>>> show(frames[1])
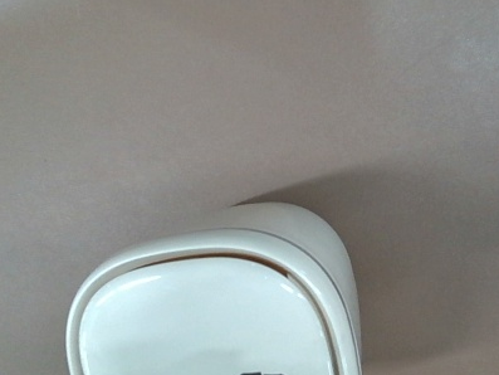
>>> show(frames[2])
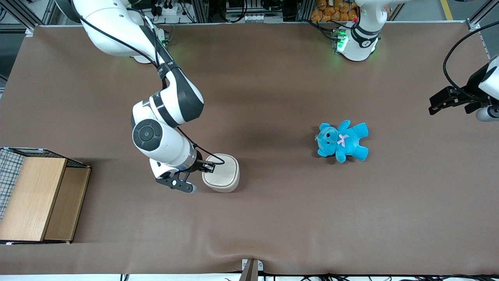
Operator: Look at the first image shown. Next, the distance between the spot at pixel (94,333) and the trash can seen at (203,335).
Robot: 4.9 centimetres
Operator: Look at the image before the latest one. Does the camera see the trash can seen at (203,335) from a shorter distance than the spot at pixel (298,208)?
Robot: yep
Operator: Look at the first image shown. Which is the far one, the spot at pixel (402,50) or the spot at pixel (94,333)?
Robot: the spot at pixel (402,50)
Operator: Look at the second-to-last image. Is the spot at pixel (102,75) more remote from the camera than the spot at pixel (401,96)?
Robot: yep
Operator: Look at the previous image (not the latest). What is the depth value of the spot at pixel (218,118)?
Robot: 33.3 centimetres
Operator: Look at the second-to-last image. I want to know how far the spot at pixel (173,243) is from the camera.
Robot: 20.2 centimetres
